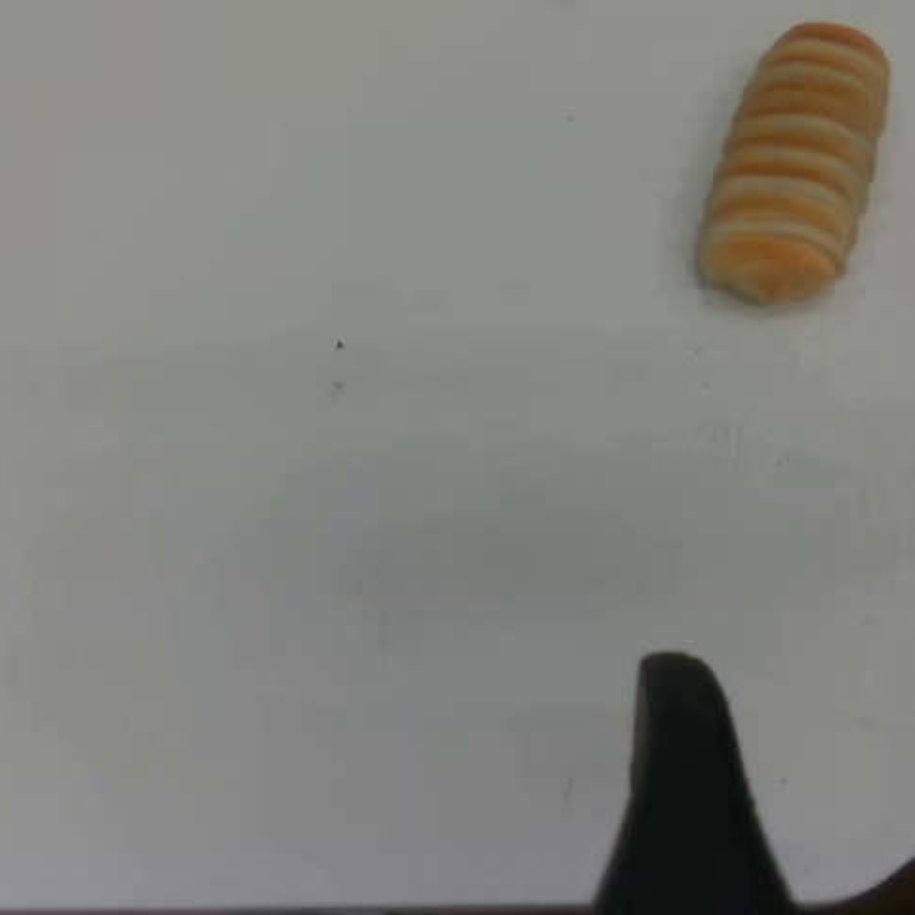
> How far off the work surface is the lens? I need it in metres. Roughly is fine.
0.43 meters.
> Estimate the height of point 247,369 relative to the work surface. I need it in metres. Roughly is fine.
0.00 meters.
